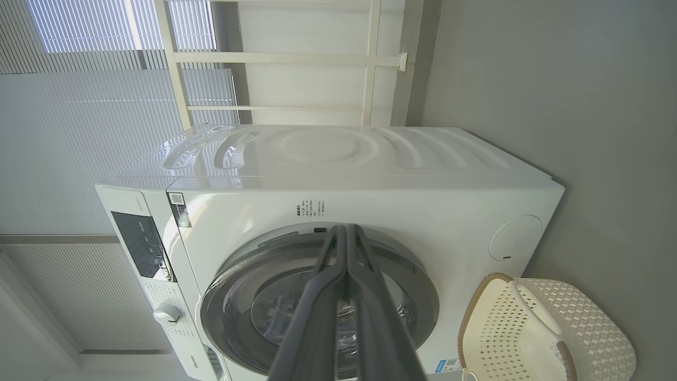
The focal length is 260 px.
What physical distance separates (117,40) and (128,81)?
162 millimetres

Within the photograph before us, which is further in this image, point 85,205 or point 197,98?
point 85,205

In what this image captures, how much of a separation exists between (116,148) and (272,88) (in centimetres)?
84.3

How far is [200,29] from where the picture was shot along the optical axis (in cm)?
98.8

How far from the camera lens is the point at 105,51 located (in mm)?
1052

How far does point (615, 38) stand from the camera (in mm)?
331

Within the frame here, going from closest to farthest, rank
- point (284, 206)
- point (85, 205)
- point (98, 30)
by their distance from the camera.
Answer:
point (284, 206), point (98, 30), point (85, 205)

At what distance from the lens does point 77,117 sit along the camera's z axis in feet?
3.806

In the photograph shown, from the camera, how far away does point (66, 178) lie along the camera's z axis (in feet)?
4.198

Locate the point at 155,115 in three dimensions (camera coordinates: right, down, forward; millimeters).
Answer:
(-830, -333, 1178)

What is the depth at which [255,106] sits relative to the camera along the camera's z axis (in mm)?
1126

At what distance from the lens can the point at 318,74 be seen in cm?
107.8

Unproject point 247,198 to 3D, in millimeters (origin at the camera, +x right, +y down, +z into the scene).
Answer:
(-129, 16, 378)

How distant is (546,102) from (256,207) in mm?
539

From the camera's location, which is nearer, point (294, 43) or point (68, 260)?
point (294, 43)

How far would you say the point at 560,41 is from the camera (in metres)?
0.423

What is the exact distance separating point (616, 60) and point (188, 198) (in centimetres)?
63.2

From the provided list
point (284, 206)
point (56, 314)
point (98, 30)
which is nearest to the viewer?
point (284, 206)

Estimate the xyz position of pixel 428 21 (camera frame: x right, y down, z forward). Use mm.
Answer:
(332, -600, 920)

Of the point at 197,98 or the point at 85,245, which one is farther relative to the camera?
the point at 85,245

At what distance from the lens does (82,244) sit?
1471 millimetres

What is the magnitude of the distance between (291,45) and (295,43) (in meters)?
0.018

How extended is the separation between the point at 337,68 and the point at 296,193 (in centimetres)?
85.5
